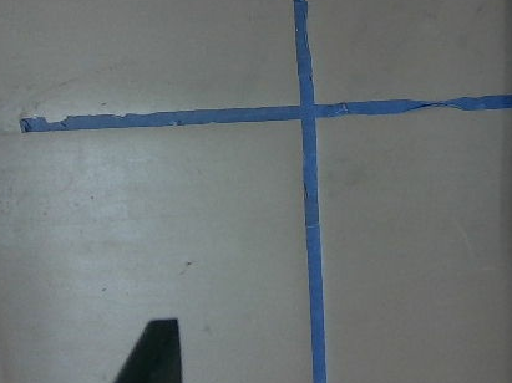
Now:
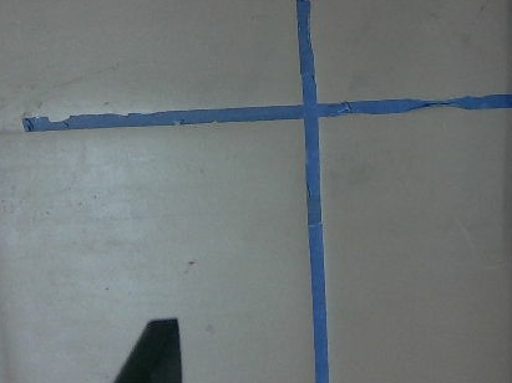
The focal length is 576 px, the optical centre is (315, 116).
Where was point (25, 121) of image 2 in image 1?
[22, 121]
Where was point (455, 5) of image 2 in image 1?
[452, 6]
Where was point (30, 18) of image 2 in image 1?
[27, 18]
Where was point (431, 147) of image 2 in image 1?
[429, 148]
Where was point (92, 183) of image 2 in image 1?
[90, 184]
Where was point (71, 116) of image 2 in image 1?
[68, 116]
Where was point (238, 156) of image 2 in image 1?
[235, 156]
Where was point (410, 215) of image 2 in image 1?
[408, 216]
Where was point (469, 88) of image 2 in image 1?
[466, 89]
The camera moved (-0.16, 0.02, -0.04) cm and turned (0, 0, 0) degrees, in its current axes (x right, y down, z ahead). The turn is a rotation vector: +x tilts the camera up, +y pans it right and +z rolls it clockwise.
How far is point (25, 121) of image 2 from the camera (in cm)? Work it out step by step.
In image 1: (22, 121)
Lens distortion: small
With the camera's turn undone = (22, 121) rotated by (0, 0, 0) degrees = (22, 121)
Shift in x = 22 − 25 = -3 px, too small to triangulate
Estimated depth ≈ 42.1 cm
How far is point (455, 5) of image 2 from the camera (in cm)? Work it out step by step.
In image 1: (452, 6)
Lens distortion: small
With the camera's turn undone = (452, 6) rotated by (0, 0, 0) degrees = (452, 6)
Shift in x = 452 − 455 = -3 px, too small to triangulate
Estimated depth ≈ 40.4 cm
